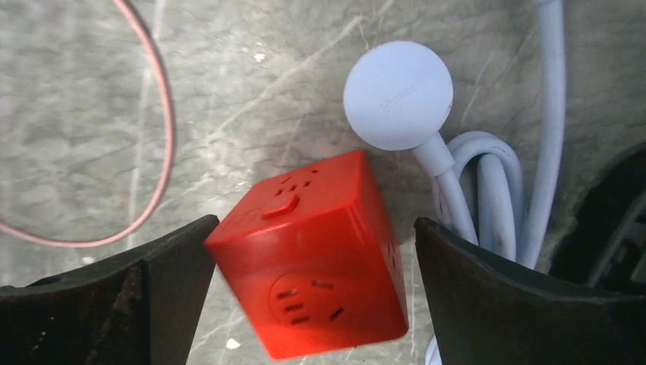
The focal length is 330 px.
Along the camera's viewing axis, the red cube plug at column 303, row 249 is one hundred ten millimetres out.
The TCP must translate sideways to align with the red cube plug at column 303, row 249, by three millimetres left.
